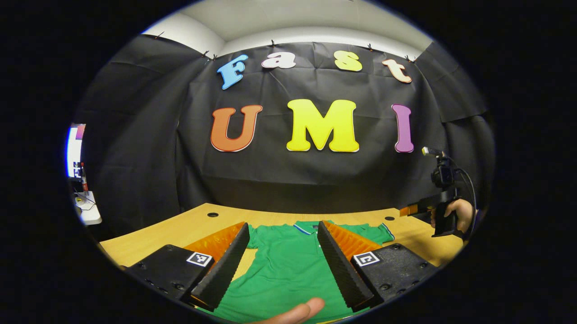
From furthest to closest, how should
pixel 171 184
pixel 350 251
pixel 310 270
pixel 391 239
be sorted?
pixel 171 184 → pixel 391 239 → pixel 310 270 → pixel 350 251

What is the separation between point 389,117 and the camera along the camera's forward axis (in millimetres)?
576

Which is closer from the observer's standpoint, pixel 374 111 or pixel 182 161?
pixel 374 111

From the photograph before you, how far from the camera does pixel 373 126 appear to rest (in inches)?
23.64

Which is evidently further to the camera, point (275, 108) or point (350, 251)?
point (275, 108)

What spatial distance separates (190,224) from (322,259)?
1.560ft

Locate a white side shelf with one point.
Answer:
(88, 209)

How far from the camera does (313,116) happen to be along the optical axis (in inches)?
25.52

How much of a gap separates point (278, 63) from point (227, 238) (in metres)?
0.97

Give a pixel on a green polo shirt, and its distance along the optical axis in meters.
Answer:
(288,265), 0.270 meters

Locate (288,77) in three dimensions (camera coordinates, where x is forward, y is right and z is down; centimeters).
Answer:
(66.9, 0.3, -56.6)

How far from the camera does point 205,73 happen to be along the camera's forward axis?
0.70 m

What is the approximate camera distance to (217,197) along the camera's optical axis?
71.8 centimetres

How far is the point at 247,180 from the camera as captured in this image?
683 mm

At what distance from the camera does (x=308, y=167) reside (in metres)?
0.65

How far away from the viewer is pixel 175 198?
0.66m

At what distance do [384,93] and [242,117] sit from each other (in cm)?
82.5

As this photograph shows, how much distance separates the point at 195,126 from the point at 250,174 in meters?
0.47

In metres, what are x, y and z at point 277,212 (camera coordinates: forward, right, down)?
(0.691, -0.056, 0.266)

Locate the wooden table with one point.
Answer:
[148,236]
